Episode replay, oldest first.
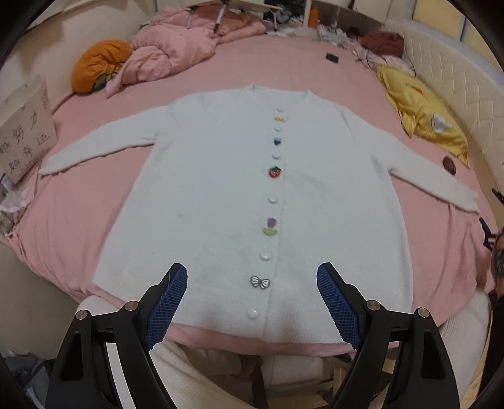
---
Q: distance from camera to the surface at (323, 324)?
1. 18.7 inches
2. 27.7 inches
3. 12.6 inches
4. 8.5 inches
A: 4
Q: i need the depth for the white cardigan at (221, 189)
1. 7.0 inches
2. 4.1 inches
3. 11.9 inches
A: 3
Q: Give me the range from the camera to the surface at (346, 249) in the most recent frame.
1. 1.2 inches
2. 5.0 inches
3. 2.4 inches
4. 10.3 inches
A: 4
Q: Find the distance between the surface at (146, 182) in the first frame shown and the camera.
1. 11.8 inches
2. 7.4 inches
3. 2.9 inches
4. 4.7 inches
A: 1
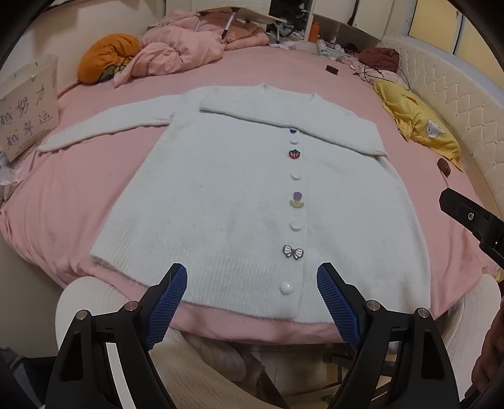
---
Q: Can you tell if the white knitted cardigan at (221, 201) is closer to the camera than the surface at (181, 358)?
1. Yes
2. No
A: 2
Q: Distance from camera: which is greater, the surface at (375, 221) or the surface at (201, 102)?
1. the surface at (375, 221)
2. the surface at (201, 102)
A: 2
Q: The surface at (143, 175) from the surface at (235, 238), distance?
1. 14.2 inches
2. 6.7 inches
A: 2
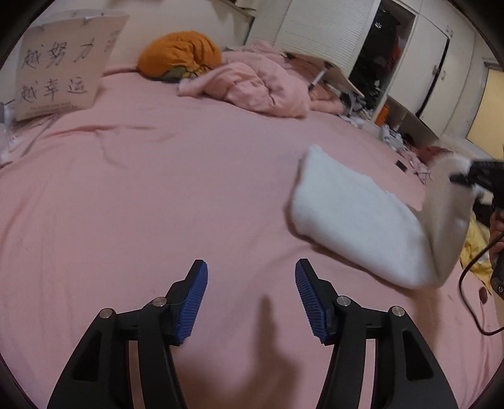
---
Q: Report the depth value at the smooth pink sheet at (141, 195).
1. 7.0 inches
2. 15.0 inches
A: 1
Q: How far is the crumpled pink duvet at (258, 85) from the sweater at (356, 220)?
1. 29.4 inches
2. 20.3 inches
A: 2
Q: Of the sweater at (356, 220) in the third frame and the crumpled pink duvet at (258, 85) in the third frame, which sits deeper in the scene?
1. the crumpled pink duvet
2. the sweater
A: 1
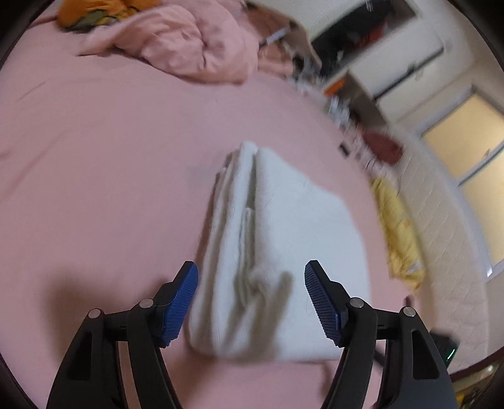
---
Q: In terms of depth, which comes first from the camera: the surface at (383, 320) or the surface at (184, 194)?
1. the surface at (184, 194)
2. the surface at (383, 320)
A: 2
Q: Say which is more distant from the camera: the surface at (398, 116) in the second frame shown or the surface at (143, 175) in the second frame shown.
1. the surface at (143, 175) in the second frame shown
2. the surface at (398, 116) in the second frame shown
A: 2
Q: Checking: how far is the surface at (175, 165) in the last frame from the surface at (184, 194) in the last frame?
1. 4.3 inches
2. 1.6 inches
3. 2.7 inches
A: 2
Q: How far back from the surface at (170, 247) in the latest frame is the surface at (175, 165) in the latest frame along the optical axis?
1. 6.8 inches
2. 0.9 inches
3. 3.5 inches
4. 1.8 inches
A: 4
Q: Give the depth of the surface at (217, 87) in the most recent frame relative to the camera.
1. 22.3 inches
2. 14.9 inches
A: 2
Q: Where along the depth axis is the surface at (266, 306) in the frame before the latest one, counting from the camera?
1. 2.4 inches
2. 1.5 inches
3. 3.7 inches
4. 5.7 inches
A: 4
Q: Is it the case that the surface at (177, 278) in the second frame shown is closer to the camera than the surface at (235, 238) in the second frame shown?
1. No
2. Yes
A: 2
